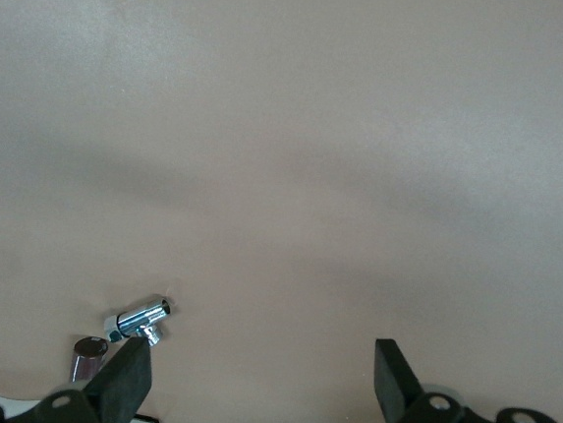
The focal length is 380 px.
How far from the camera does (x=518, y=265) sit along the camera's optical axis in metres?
0.366

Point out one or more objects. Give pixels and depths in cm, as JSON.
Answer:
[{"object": "chrome fitting", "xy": [140, 319], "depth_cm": 34.5}]

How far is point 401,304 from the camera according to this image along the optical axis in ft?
1.221

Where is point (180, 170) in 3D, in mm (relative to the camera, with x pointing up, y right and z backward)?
(35, -87, -329)

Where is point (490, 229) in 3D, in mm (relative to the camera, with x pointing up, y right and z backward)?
(-17, 198, -355)

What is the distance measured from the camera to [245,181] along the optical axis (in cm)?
33.4

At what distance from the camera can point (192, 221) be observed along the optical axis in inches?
13.44

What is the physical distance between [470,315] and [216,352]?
25.8cm

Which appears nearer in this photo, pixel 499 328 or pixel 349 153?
pixel 349 153

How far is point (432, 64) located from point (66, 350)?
1.404 feet

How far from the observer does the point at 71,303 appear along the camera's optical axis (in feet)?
1.174

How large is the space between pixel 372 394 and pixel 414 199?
21.5 centimetres

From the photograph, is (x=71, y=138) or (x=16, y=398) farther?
(x=16, y=398)

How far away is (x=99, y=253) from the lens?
1.135 ft

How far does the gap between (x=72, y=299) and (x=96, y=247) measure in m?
0.060

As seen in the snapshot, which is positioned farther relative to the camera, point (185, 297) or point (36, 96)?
point (185, 297)

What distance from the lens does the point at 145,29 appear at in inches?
11.74

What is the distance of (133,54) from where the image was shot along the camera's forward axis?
0.303m
